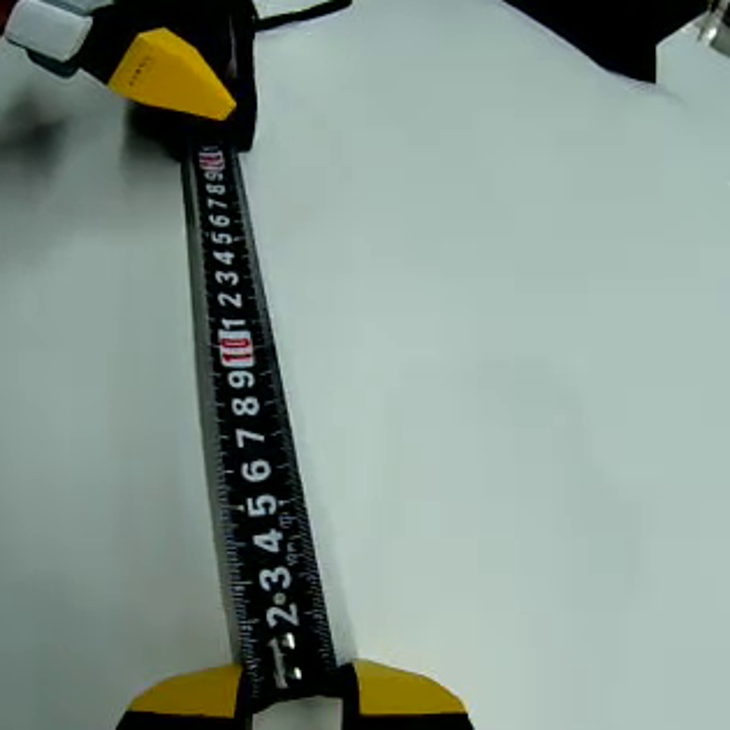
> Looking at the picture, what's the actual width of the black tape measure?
Somewhere near 23 millimetres.
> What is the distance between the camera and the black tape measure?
119 millimetres.
